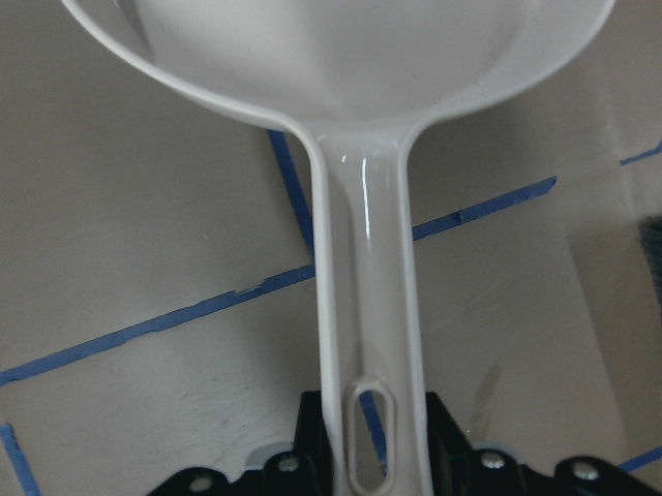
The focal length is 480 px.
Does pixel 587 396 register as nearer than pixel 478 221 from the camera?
No

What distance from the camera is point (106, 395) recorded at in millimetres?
333

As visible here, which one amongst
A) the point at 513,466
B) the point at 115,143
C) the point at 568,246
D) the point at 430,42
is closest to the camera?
the point at 513,466

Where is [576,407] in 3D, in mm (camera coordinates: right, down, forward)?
(191, 125, 378)

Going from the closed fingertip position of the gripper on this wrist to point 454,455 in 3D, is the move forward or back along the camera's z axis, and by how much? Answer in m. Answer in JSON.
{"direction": "back", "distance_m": 0.048}

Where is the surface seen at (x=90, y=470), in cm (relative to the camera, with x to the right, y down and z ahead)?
(-17.1, 15.6, 33.7)

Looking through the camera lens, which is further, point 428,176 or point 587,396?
point 587,396

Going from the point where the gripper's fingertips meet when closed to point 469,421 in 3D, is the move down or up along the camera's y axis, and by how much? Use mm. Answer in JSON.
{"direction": "down", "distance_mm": 74}

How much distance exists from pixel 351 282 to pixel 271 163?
19.9 centimetres

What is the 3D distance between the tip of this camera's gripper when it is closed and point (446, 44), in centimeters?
16.6

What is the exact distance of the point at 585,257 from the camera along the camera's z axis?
36.6 cm

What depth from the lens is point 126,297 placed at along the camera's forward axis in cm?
32.8

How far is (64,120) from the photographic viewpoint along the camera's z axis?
0.312 meters

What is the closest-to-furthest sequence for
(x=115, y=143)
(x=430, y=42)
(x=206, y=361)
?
1. (x=430, y=42)
2. (x=115, y=143)
3. (x=206, y=361)

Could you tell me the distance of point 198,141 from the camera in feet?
1.061

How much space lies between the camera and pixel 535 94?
349 millimetres

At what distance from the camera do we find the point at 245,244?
1.097ft

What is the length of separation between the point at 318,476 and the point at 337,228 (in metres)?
0.072

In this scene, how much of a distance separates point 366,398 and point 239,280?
0.185m

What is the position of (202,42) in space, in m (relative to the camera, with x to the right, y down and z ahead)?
(-0.058, -0.092, 0.213)

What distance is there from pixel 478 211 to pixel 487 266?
42 millimetres

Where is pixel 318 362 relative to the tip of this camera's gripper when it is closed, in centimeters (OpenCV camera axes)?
(-2.4, 2.4, 18.9)

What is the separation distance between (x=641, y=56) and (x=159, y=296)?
0.392 meters

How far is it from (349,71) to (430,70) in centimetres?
3.7

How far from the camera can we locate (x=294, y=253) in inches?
13.35

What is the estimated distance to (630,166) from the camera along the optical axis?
1.192 ft
